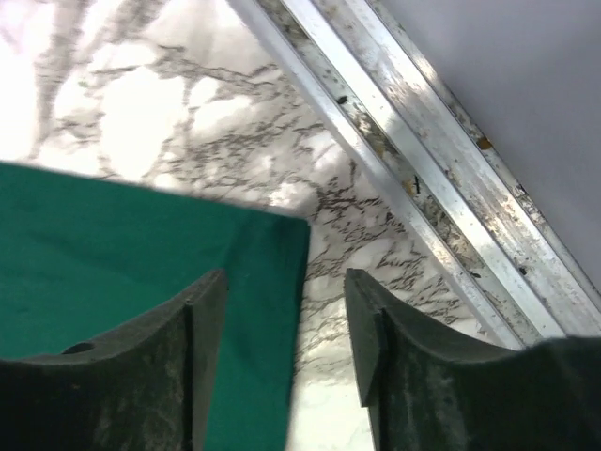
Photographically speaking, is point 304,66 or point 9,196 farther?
point 9,196

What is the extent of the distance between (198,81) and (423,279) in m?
0.133

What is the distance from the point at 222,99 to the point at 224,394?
155mm

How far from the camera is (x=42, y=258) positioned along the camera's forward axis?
0.688 feet

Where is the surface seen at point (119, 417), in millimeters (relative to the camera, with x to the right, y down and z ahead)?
(-30, 32, 61)

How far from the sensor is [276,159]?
0.536 feet

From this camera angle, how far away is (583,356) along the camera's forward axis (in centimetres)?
3.3

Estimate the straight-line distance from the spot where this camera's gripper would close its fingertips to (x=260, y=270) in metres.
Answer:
0.031

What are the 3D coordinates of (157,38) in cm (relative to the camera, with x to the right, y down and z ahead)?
(-6.4, -8.4, 16.2)

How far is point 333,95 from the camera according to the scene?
15.3 centimetres

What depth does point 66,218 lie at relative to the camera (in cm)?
19.9

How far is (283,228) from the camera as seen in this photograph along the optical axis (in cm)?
16.9

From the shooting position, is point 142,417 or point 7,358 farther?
point 7,358

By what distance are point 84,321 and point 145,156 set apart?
0.112m

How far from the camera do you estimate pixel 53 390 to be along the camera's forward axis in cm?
4.7

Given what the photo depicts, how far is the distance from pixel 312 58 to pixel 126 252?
13.5cm

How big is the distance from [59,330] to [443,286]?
0.733 feet

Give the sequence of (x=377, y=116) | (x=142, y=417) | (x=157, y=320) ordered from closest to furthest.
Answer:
1. (x=142, y=417)
2. (x=157, y=320)
3. (x=377, y=116)

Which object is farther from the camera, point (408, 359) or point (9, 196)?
point (9, 196)

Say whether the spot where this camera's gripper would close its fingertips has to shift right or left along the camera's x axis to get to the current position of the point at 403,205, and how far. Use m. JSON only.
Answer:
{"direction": "right", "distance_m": 0.050}

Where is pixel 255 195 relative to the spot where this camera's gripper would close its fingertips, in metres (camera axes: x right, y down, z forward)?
(-0.015, -0.033, 0.021)

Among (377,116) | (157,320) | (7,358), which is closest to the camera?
(157,320)

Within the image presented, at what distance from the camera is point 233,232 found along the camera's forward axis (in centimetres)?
17.5

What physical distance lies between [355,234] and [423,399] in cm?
10.6

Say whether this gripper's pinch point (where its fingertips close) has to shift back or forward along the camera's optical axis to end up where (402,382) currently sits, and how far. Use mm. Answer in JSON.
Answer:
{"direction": "back", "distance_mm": 75}

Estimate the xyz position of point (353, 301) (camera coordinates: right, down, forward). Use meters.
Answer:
(0.019, 0.027, 0.134)

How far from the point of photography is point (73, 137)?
0.187 meters
